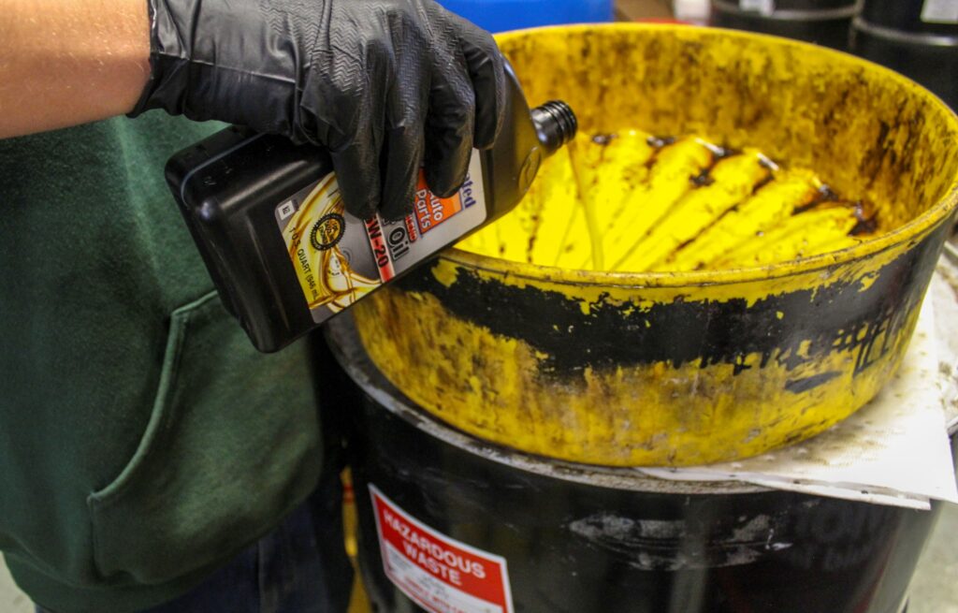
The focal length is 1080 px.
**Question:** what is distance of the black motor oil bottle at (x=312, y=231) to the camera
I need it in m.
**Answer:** Roughly 0.616 m.

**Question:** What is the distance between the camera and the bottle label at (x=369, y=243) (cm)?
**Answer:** Maybe 64.6 cm.

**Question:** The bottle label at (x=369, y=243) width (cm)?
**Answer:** About 7.0 cm.

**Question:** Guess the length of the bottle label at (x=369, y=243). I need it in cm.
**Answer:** 12.0 cm, roughly.

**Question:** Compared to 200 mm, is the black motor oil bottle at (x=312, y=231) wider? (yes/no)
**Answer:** no

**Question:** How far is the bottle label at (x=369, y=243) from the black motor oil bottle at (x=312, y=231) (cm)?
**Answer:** Roughly 4.2 cm in a straight line.

